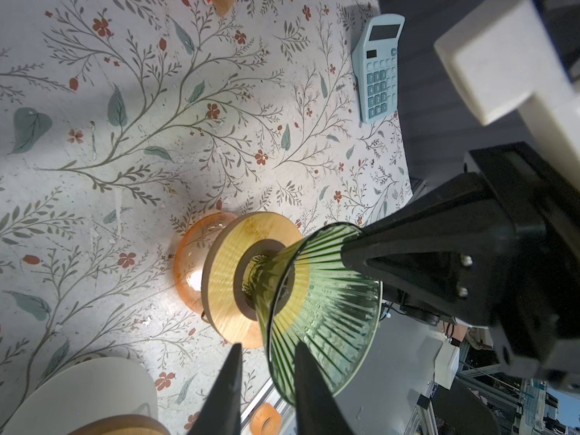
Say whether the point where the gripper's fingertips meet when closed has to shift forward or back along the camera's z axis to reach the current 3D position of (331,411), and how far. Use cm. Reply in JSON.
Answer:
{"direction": "back", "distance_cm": 2.9}

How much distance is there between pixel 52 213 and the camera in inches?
6.75

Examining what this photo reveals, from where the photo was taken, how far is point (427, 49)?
525 mm

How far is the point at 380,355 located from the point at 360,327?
17.62 inches

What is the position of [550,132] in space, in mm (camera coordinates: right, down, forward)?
(89, -28, 93)

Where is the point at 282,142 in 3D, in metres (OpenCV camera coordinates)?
(-0.011, -0.093, 0.327)

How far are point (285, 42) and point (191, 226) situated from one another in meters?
0.253

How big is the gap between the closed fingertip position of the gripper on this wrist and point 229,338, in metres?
0.091

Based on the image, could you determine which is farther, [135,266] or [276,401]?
[276,401]

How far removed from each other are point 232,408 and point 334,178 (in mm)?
367

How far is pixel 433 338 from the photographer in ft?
2.505

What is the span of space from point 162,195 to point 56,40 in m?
0.131

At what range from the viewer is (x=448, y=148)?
1.942ft

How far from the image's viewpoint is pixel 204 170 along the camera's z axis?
0.834ft

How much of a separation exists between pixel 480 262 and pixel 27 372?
0.990 feet

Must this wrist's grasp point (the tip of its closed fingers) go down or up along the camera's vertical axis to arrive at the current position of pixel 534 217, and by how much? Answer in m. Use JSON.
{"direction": "up", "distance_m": 0.051}

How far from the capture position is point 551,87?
0.271ft

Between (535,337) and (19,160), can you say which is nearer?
(535,337)

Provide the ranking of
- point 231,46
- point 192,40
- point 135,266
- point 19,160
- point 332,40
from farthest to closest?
point 332,40, point 231,46, point 192,40, point 135,266, point 19,160

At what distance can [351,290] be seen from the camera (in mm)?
181

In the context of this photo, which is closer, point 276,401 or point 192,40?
point 192,40

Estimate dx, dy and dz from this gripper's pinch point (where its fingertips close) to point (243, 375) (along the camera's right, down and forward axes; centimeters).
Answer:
(-5.0, 13.6, 21.0)

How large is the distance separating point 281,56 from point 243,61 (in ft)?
0.207

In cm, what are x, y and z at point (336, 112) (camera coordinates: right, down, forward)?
(7.2, -15.7, 40.0)

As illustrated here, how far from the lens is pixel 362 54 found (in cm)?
39.9

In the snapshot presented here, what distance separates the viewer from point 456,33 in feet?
0.297

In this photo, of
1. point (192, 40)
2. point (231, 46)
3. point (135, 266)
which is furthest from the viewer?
point (231, 46)
